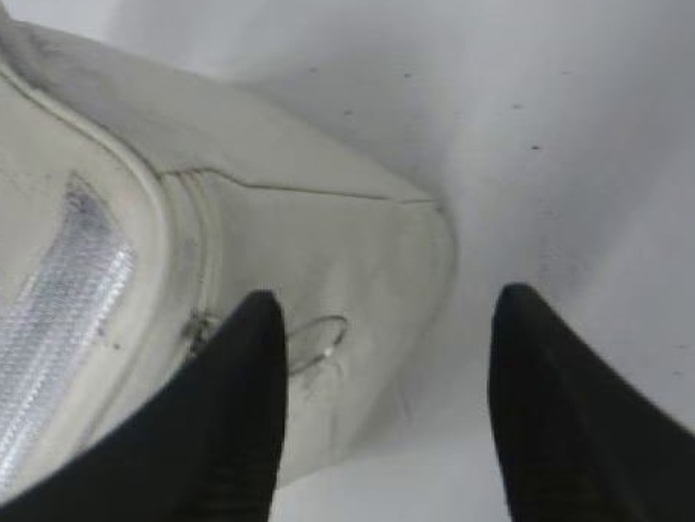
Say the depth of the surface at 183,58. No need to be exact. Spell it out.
Thirty-six centimetres.
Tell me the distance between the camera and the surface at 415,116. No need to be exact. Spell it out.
Twenty-eight centimetres.
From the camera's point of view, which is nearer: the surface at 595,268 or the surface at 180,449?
The surface at 180,449.
